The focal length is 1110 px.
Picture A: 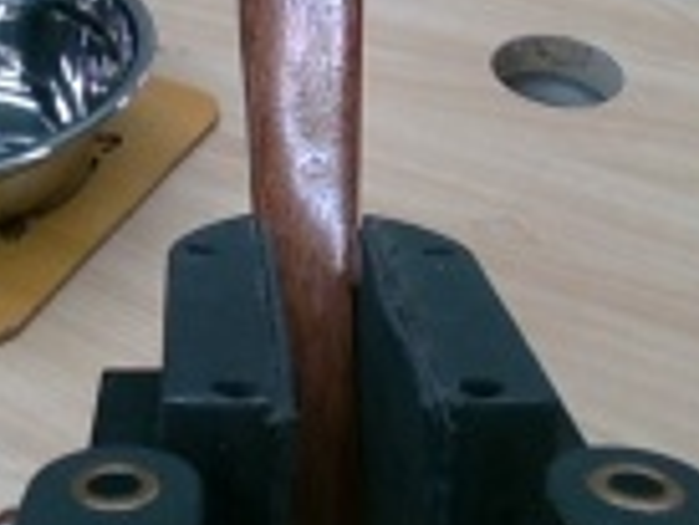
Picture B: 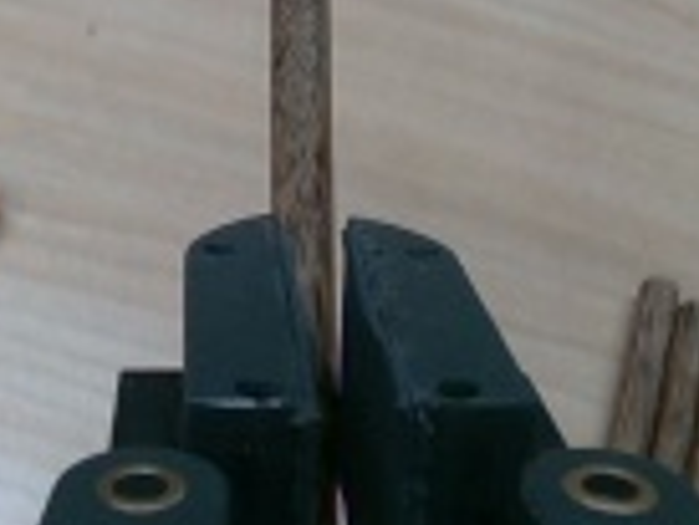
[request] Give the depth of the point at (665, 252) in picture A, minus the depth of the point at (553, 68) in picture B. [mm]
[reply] 116
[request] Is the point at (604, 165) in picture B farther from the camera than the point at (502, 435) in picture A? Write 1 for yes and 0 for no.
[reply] 1
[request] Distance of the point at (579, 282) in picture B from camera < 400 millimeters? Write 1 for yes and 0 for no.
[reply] 1
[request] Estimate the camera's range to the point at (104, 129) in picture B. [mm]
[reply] 231
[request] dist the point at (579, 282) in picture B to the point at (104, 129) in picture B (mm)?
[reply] 101
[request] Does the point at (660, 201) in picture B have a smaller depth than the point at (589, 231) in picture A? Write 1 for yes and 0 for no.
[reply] 1
